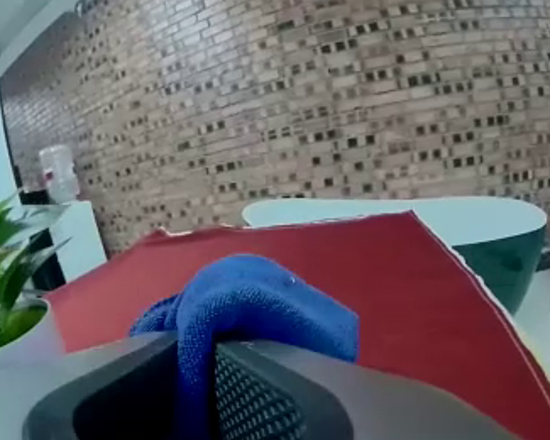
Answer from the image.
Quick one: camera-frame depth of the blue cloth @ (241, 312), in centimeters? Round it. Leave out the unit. 9
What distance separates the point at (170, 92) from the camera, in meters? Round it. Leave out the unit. 1.52
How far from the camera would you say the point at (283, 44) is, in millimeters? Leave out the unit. 1357
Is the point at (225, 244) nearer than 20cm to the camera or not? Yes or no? no
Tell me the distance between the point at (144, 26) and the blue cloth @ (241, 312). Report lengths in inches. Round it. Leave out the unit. 84
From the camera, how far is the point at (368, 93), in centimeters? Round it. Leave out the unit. 139
